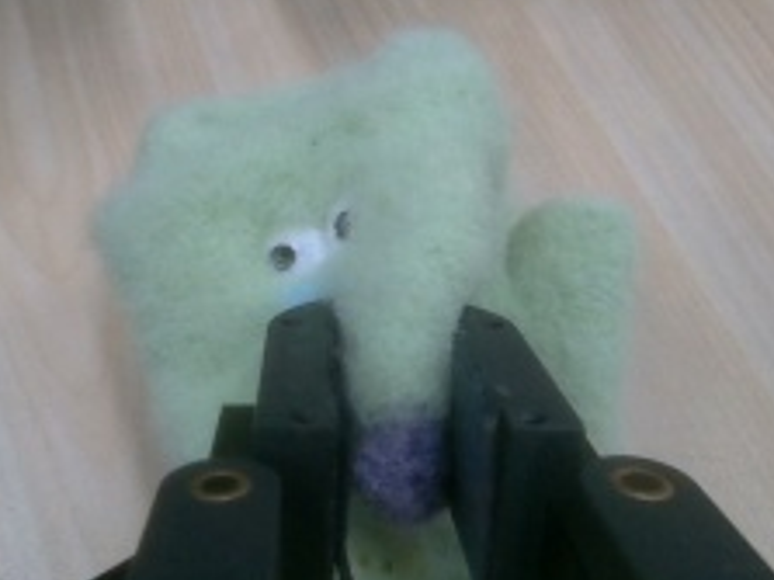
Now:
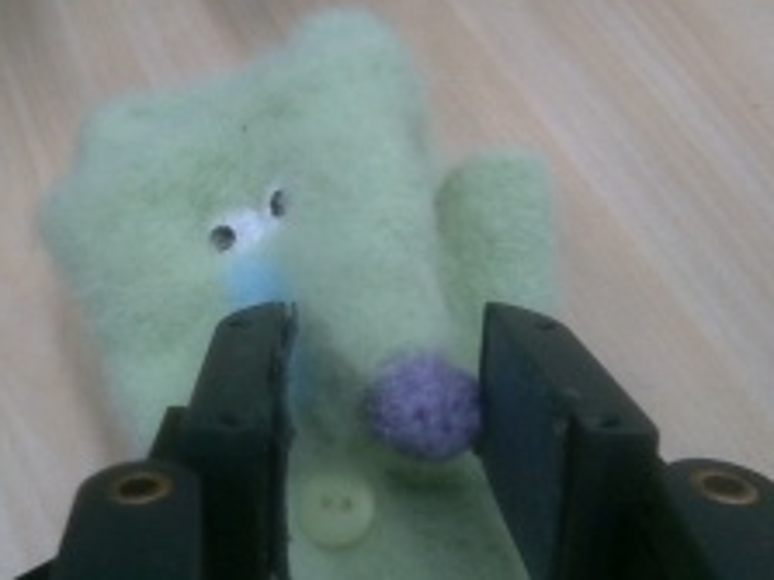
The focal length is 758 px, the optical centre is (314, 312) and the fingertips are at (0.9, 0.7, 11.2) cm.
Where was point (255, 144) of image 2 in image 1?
[323, 160]
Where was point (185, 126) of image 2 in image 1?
[253, 137]
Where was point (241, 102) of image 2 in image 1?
[313, 116]
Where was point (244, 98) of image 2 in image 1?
[317, 112]
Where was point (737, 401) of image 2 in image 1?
out of view
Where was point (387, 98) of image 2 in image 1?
[469, 127]
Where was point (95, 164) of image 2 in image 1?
[156, 171]
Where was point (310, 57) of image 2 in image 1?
[393, 76]
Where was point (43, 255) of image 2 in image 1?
[93, 258]
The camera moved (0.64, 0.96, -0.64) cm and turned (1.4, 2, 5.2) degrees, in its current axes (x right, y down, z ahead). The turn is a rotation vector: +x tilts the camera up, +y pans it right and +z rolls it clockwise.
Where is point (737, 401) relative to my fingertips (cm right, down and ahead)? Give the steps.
In image 1: out of view, so can't triangulate
Estimated depth ≈ 14.7 cm
Right of the camera = (x - centre x) · depth / focal length = (737 - 314) · 14.7 / 758 = 8.2 cm
Down from the camera = (y - centre y) · depth / focal length = (401 - 312) · 14.7 / 758 = 1.7 cm
From the fingertips = (right, down, depth) - fingertips = (8.2, 1.7, 14.7) - (0.9, 0.7, 11.2) = (7.3, 1.0, 3.5) cm
Would the fingertips close on that exact spot? no
